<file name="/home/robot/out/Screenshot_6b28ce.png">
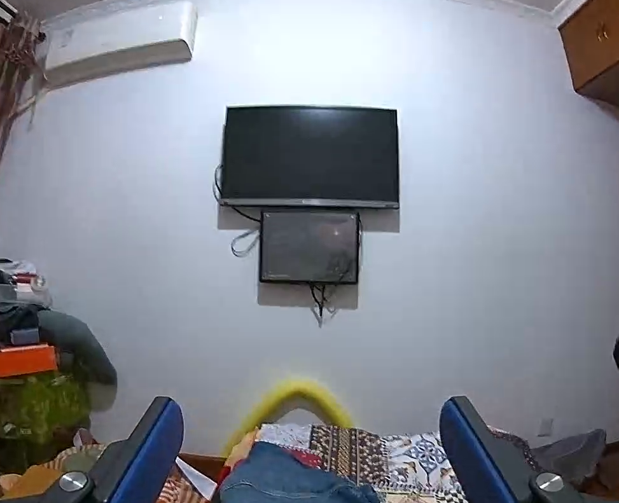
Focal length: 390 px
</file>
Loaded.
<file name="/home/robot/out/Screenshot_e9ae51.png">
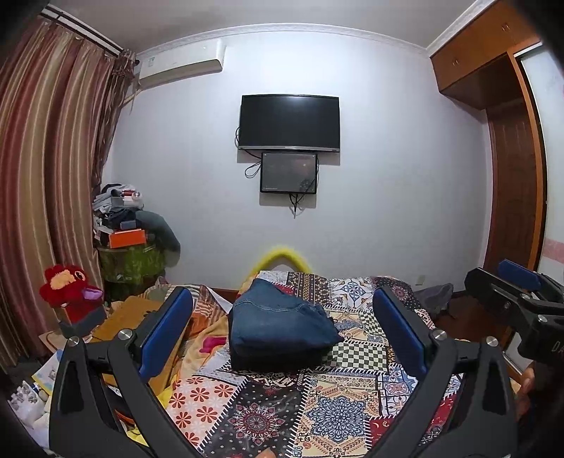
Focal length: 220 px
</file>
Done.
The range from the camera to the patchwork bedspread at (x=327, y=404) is 0.3 m.
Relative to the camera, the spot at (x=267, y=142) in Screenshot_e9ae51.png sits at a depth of 1.5 m.
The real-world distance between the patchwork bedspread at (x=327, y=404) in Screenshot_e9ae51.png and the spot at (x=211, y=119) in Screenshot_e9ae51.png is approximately 1.8 m.
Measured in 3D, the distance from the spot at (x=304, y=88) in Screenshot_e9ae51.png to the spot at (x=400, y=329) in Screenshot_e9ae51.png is 1.8 m.
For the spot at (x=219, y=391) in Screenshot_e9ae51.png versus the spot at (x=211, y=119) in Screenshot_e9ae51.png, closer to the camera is the spot at (x=219, y=391) in Screenshot_e9ae51.png.
